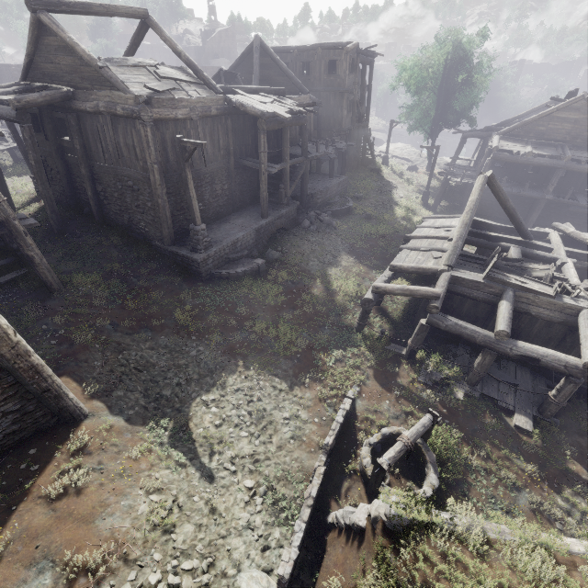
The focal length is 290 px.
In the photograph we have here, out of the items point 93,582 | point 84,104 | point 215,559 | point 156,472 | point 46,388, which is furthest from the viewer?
point 84,104

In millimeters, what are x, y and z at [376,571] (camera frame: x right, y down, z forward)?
(1359, 4578, 4859)

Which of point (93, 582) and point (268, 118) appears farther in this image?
point (268, 118)

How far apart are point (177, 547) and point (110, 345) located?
6.29 m

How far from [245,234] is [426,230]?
10.6 meters

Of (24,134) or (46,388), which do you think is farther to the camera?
(24,134)

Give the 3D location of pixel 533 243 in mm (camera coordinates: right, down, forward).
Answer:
(12313, -2576, 15125)

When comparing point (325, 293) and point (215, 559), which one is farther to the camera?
point (325, 293)

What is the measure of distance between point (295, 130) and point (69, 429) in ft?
70.0

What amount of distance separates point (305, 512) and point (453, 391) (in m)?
7.03

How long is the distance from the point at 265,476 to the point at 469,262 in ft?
39.2

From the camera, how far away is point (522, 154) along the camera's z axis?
21453 mm

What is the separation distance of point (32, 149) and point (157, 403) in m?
12.4

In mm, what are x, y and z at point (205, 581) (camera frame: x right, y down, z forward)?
(-1589, 5146, 5270)

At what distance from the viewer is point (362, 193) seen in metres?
25.9

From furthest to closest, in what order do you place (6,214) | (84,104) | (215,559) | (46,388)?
(84,104), (6,214), (46,388), (215,559)

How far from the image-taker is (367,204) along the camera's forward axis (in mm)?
24375

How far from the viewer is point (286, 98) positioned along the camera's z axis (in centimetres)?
1769

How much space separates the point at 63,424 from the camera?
6906mm

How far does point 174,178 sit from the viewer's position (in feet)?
44.5

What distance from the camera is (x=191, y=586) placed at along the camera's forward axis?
16.8 ft

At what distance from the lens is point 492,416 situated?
32.9 feet

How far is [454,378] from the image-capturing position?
1109cm
